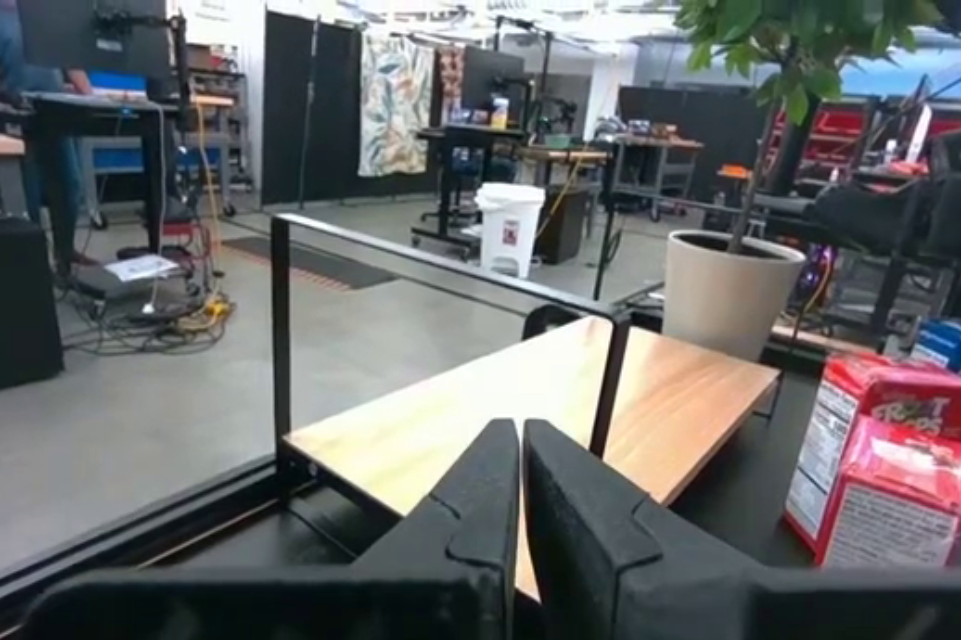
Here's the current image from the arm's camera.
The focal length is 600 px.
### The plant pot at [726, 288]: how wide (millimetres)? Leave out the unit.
113

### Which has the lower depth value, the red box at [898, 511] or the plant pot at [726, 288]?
red box

